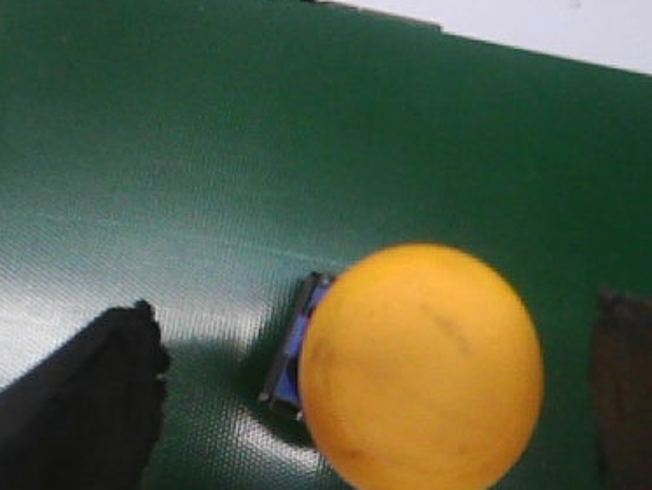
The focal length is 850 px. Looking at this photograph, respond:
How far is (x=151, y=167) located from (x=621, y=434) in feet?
0.424

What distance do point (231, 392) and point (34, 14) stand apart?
100 millimetres

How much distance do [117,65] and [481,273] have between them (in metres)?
0.108

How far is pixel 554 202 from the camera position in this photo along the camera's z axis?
0.216 meters

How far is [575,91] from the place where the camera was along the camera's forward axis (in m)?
0.220

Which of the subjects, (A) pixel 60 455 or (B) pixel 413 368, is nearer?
(A) pixel 60 455

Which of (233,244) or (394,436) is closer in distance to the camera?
(394,436)

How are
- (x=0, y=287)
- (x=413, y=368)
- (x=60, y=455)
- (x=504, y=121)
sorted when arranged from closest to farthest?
(x=60, y=455), (x=413, y=368), (x=0, y=287), (x=504, y=121)

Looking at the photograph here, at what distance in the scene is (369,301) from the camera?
0.140 metres

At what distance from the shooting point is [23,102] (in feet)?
0.662

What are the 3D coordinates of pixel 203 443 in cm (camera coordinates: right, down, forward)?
(-2.7, 4.3, 19.7)

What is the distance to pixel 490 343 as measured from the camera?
139 mm

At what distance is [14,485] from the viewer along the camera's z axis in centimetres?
8.3

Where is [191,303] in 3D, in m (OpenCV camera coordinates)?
(-0.031, 0.013, 0.201)

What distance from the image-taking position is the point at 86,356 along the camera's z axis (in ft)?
0.335

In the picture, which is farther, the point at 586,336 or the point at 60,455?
the point at 586,336

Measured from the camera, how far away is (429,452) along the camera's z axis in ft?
0.452

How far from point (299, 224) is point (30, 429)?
0.124 meters

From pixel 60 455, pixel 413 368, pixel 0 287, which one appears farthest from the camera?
pixel 0 287

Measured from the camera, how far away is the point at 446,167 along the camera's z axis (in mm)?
213

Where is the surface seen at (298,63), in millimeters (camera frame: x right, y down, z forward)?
(-7, -45, 211)

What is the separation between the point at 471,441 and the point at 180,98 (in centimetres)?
11.1

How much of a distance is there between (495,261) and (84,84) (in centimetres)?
10.8
